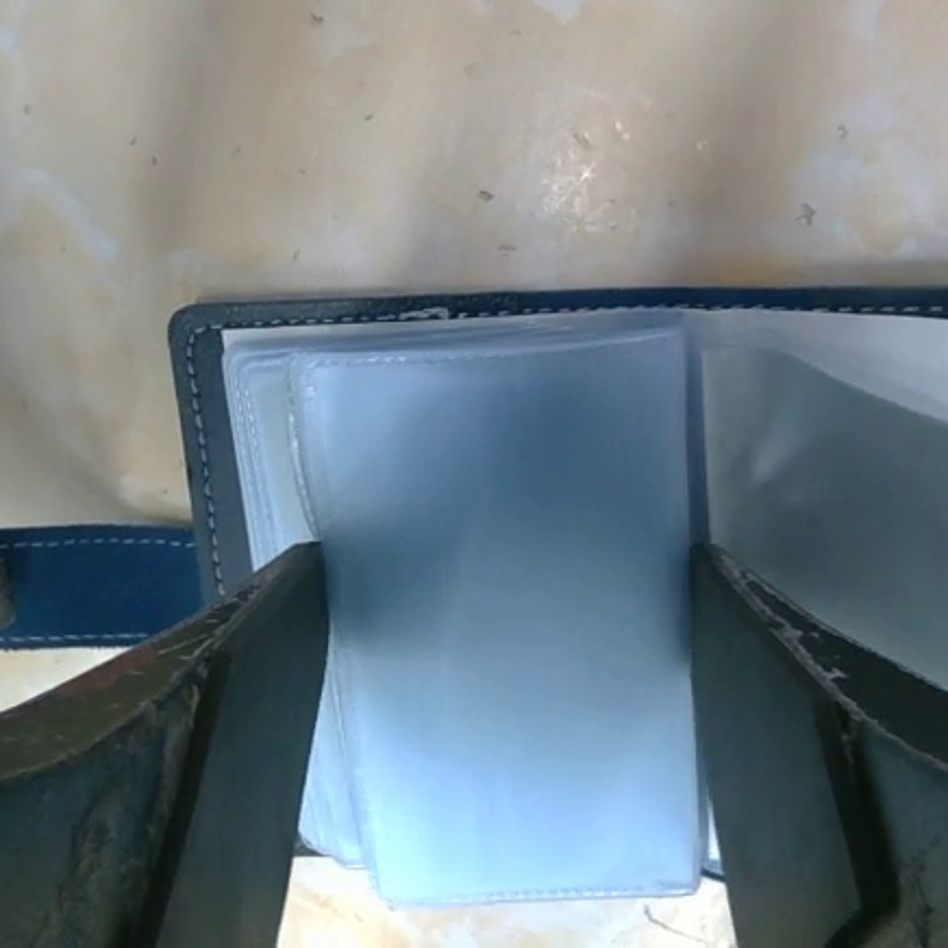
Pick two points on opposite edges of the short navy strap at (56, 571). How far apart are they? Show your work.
Real size ~ 2.2 cm
Edges: (55, 528), (59, 647)
Apparent size = sqrt((59 - 55)**2 + (647 - 528)**2) = 119 px
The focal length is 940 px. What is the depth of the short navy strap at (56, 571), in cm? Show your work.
Distance = focal length * real size / apparent size = 940 * 2.2 / 119 = 17.4 cm
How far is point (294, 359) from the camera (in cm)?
14.1
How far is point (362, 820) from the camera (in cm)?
15.9
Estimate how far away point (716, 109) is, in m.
0.135
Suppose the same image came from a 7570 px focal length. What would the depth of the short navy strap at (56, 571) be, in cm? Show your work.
Distance = focal length * real size / apparent size = 7570 * 2.2 / 119 = 139.9 cm
